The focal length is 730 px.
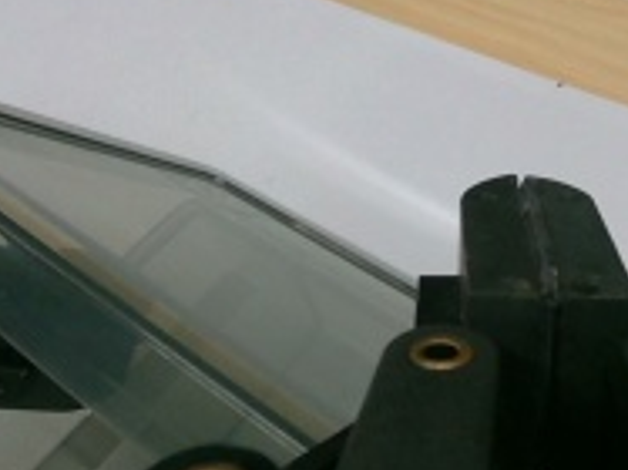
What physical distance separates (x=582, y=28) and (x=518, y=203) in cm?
31.0

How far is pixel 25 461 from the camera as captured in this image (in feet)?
0.84

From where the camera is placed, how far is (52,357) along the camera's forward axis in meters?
0.10

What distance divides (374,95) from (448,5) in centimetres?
10.1

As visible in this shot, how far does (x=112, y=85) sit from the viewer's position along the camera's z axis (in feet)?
1.24

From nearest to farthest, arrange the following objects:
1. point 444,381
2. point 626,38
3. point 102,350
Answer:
1. point 444,381
2. point 102,350
3. point 626,38

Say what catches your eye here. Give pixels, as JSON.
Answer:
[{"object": "lid", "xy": [85, 246]}]

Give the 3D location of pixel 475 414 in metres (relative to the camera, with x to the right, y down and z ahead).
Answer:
(0.013, 0.015, 0.060)

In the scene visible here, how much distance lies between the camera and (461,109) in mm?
316

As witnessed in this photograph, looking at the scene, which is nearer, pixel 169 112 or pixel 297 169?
pixel 297 169

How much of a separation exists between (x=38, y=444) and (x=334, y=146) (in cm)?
15.5

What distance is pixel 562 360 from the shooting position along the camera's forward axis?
0.241 ft

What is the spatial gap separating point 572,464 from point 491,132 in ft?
0.80

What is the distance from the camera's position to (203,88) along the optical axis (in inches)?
14.24

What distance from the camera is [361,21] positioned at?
0.37 metres

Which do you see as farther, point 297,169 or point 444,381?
point 297,169

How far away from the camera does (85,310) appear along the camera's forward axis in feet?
0.33

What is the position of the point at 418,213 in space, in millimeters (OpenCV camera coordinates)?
(42, -9, 288)
